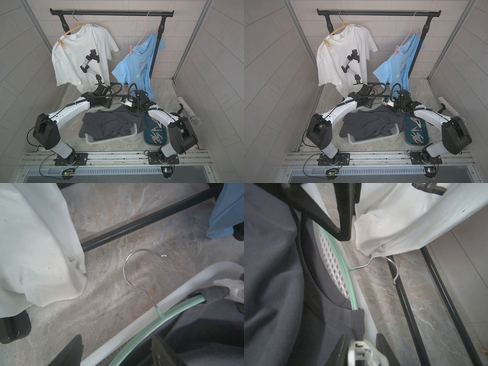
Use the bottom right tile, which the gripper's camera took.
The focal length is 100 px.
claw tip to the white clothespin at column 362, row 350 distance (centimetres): 2.1
